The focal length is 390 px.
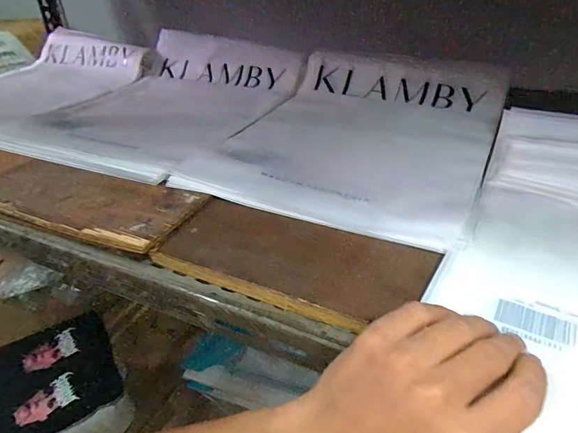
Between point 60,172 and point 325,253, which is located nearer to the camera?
point 325,253

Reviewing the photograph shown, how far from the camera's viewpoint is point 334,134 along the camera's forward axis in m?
0.534

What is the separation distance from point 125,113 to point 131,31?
61.1 centimetres

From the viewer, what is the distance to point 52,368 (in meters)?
0.874

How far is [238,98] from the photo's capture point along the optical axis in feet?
2.154

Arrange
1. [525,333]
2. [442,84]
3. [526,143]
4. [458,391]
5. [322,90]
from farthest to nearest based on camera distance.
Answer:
[322,90]
[442,84]
[526,143]
[525,333]
[458,391]

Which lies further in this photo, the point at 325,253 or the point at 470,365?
the point at 325,253

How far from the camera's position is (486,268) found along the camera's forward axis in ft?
0.944

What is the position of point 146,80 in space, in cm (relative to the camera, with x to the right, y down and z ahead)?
(-27.2, -26.2, 78.3)

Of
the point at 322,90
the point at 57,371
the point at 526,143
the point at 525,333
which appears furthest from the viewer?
the point at 57,371

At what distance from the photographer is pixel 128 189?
0.447m

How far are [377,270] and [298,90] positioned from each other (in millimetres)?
445

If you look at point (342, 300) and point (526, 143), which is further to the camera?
point (526, 143)

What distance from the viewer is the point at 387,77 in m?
0.592

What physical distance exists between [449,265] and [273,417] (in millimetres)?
168

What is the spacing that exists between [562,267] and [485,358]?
0.145 metres

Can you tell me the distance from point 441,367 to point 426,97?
1.547ft

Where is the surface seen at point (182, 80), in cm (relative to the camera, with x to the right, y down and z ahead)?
(-20.2, -26.1, 77.0)

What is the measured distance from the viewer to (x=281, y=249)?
1.105 ft

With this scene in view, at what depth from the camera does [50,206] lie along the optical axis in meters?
0.600

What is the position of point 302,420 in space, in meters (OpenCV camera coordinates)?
(0.008, 0.107, 0.207)

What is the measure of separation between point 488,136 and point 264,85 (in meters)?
0.387

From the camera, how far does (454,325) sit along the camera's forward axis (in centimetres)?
20.9
